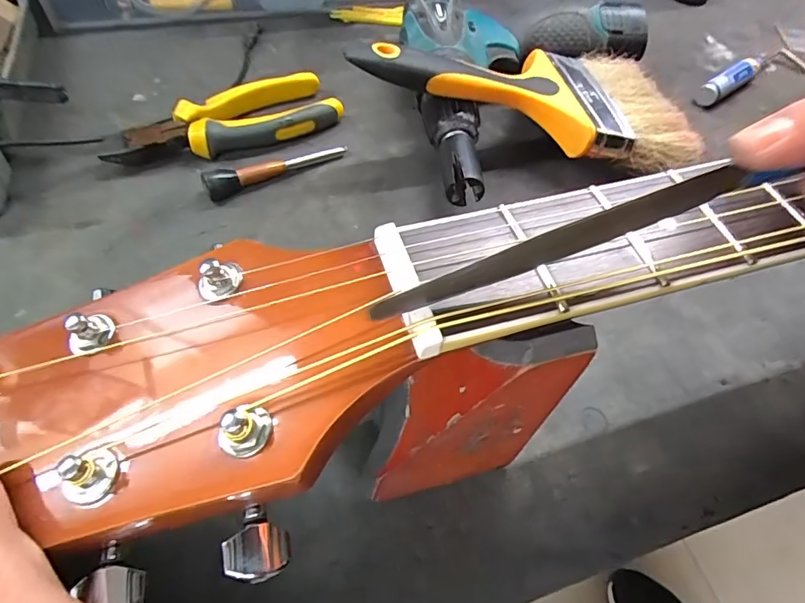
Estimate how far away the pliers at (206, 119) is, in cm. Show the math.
Opposite edges: (98, 157), (341, 101)
True span parallel to the image plane ≈ 16.6 cm
Span in pixels = √((341 − 98)² + (157 − 101)²) = 249 px
Focal length ≈ 490 px
Distance = focal length × true span ÷ span in pixels = 490 × 16.6 ÷ 249 = 32.7 cm
